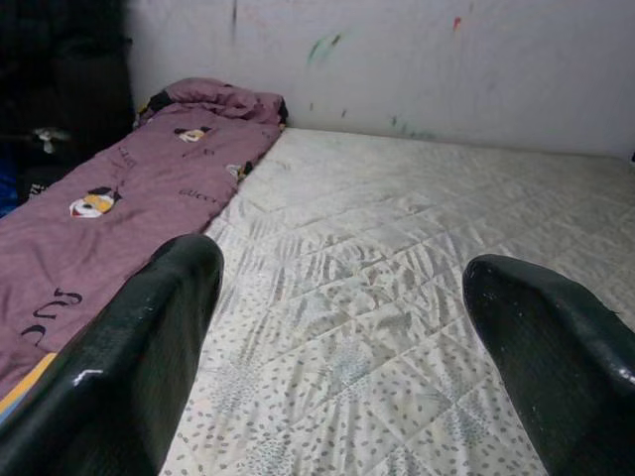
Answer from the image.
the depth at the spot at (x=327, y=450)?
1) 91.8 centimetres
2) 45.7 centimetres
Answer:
2) 45.7 centimetres
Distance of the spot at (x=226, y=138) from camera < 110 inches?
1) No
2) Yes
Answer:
2) Yes
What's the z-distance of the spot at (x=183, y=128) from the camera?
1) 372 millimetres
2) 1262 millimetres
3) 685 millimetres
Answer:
2) 1262 millimetres
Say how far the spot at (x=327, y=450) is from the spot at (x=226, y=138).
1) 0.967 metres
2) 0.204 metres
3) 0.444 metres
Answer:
1) 0.967 metres
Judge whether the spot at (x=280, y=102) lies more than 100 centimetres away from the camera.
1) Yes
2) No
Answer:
1) Yes
